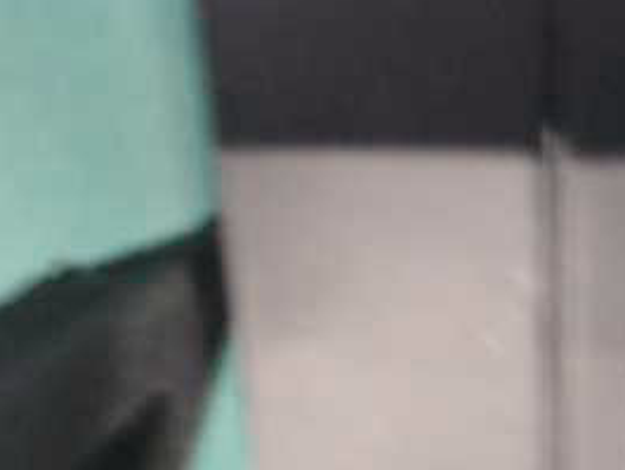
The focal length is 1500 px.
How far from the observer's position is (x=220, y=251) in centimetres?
16.5

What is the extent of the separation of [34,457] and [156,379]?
3.0 cm

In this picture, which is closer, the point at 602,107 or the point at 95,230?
the point at 602,107

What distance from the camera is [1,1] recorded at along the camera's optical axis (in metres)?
0.225

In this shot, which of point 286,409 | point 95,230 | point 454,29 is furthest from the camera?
point 95,230

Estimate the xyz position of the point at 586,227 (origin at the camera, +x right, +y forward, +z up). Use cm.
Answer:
(2.5, 13.4, 0.1)

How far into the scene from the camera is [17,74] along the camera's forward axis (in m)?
0.232

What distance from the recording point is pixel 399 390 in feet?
0.481

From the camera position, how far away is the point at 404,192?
0.135m

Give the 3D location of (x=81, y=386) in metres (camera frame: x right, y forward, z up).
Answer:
(-0.019, 0.128, -0.013)

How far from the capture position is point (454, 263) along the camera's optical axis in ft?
0.454

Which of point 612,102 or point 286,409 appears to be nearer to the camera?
point 612,102

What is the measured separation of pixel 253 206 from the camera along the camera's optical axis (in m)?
0.138

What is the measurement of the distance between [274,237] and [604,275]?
3.1 cm

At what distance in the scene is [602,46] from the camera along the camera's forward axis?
12.5 cm

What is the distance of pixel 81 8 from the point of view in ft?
0.738

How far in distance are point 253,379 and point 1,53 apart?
10.0cm

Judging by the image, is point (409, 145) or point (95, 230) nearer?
point (409, 145)

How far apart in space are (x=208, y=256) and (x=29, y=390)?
0.146 feet

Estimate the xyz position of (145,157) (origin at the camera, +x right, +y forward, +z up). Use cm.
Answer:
(-2.6, 23.8, 1.2)

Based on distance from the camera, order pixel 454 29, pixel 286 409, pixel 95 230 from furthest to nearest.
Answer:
pixel 95 230
pixel 286 409
pixel 454 29

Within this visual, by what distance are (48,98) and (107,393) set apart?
108mm

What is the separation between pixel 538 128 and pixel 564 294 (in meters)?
0.017
